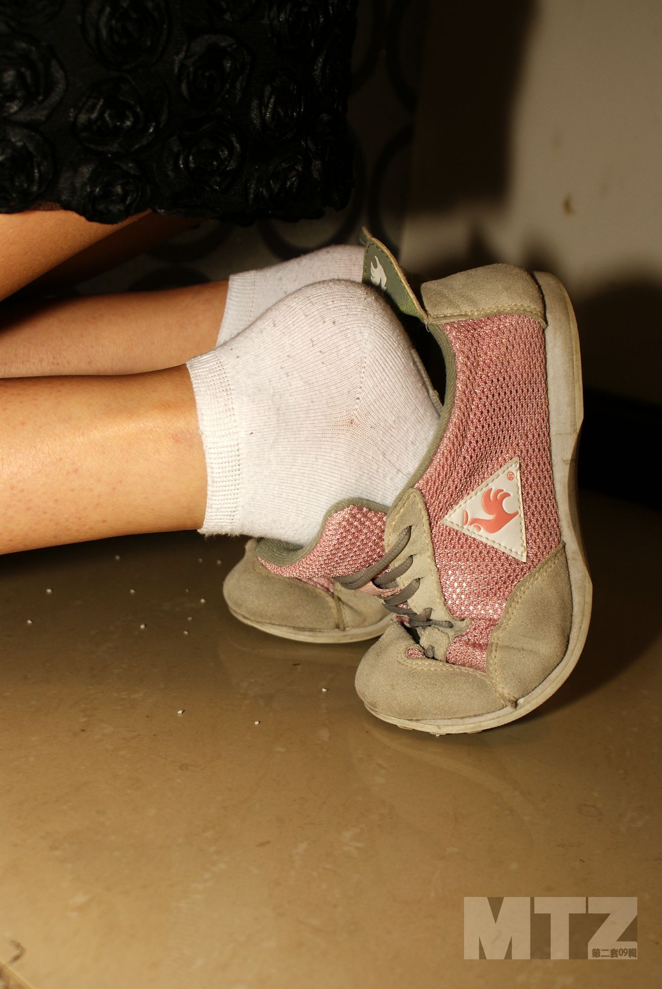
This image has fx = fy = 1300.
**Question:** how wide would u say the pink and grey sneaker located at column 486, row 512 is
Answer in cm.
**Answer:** 8.9 cm

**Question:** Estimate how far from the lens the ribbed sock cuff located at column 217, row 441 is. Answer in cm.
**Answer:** 58.9 cm

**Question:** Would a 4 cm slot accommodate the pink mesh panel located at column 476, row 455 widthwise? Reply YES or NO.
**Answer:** NO

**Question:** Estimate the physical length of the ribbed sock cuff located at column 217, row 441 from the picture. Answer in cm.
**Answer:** 8.2 cm

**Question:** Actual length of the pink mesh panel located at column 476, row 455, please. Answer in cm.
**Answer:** 17.1 cm

